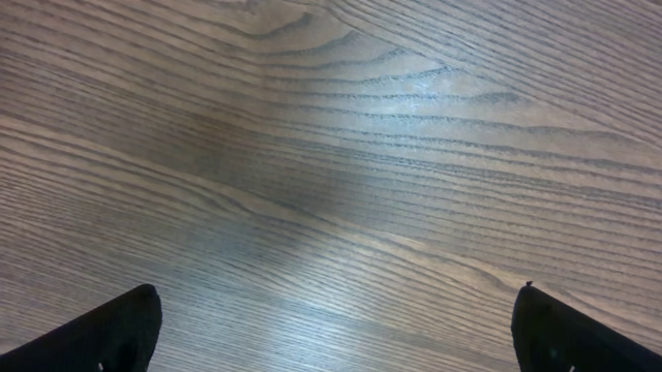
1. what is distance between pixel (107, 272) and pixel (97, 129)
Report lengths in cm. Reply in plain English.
The segment joining pixel (107, 272) and pixel (97, 129) has a length of 10.1 centimetres.
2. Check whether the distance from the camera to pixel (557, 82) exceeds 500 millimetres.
no
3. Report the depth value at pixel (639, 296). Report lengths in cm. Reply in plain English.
Pixel (639, 296) sits 26.5 centimetres from the camera.
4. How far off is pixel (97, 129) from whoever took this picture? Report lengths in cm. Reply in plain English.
Along the camera's viewing axis, pixel (97, 129) is 21.5 centimetres out.
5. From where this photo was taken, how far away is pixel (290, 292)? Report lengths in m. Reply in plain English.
In this image, the depth of pixel (290, 292) is roughly 0.249 metres.
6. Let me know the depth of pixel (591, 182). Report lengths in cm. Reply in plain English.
Looking through the camera, pixel (591, 182) is about 24.0 centimetres away.
